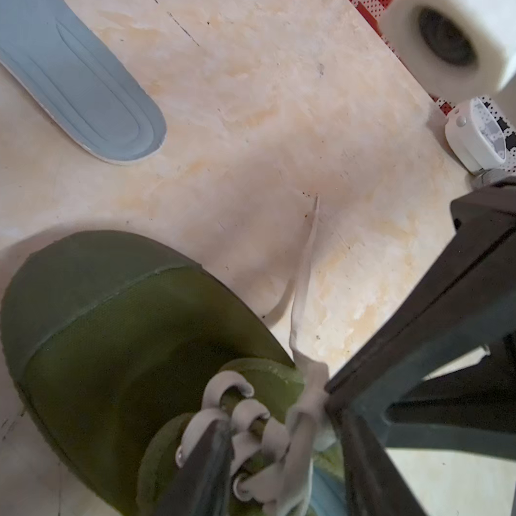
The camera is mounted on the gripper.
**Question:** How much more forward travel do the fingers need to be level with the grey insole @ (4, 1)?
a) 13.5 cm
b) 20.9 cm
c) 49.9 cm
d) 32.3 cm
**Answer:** b

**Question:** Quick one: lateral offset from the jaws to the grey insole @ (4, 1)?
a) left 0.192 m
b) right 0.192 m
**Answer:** a

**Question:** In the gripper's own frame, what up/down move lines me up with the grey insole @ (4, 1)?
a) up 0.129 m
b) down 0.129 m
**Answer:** a

